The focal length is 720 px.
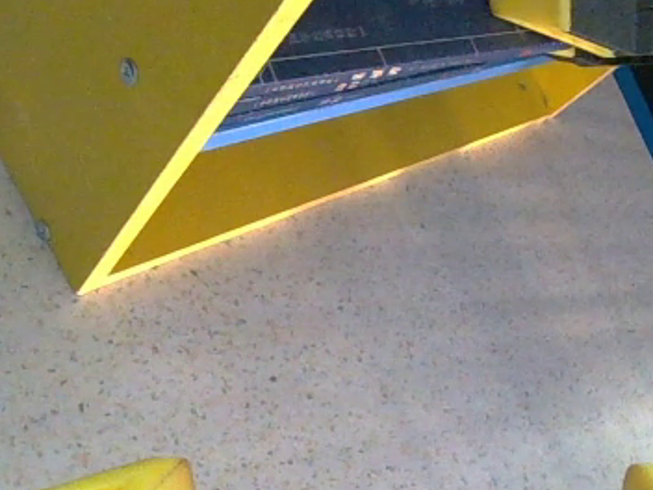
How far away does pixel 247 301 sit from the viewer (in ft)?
1.40

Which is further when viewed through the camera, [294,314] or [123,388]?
[294,314]

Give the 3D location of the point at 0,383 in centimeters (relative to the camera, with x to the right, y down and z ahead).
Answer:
(-14.6, 6.2, 34.0)

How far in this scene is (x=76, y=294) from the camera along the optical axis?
375 mm

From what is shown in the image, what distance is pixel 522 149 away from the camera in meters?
0.65

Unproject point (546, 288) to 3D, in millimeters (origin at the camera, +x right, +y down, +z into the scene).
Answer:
(180, 36, 578)

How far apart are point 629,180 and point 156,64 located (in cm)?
60.6

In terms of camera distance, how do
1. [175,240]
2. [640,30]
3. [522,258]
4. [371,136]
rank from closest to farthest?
1. [640,30]
2. [175,240]
3. [371,136]
4. [522,258]

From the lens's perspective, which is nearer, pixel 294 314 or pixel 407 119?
pixel 294 314

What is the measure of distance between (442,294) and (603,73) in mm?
291

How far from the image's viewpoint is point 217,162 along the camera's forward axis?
1.467ft

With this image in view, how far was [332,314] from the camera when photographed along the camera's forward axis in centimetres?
45.4

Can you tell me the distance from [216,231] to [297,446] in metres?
0.13

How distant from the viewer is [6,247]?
36.9cm

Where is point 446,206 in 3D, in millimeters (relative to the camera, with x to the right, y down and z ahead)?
(94, -30, 556)

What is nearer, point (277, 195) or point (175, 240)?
point (175, 240)

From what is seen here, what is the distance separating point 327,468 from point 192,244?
14.6 cm

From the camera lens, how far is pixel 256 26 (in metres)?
0.22

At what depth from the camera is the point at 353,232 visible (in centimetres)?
49.3

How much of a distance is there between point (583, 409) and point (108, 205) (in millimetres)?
388

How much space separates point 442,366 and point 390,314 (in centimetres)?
5.0

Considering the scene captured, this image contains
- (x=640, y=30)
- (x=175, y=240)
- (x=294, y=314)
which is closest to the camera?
(x=640, y=30)

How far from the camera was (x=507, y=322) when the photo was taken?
21.10 inches
